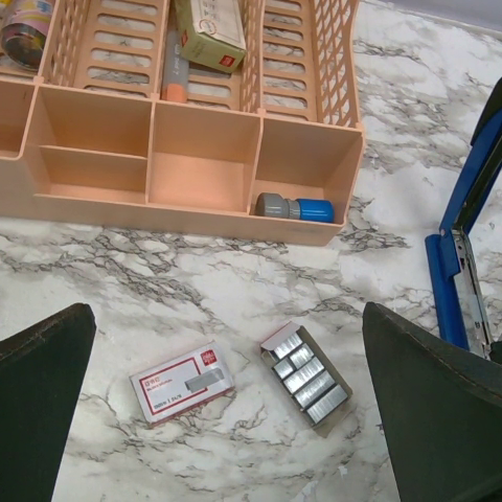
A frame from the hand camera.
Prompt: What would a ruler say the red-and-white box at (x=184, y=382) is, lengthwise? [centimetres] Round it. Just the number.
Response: 7

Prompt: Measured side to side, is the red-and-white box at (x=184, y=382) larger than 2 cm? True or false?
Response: true

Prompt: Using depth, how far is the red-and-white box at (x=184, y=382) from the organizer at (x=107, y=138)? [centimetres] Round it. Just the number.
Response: 20

